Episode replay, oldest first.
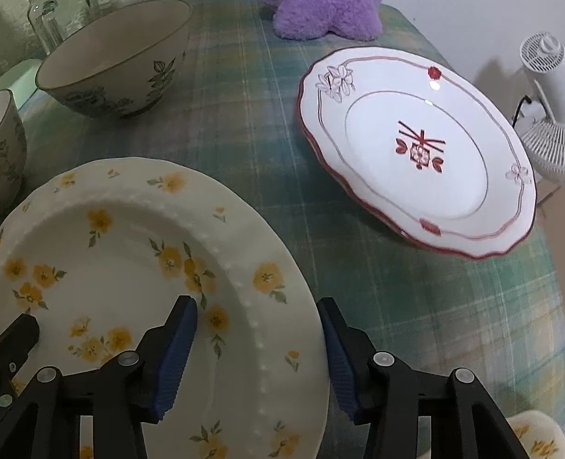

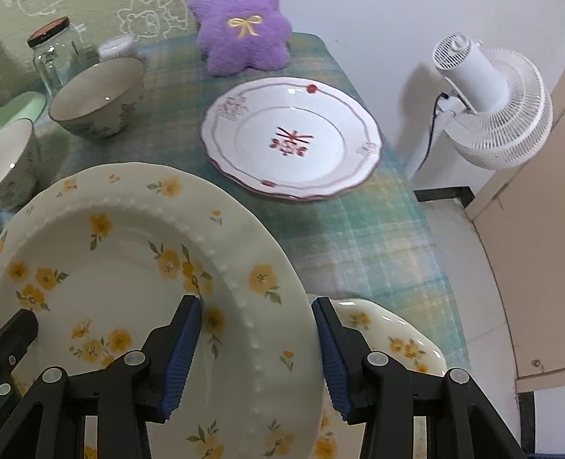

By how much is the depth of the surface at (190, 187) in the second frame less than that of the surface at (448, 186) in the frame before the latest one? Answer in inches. 1.5 in
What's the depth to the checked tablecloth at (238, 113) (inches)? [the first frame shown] 7.5 in
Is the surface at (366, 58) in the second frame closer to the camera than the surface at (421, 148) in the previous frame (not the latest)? no
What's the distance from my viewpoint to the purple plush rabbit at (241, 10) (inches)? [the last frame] 11.5 in
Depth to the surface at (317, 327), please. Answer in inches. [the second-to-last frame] 3.9 in
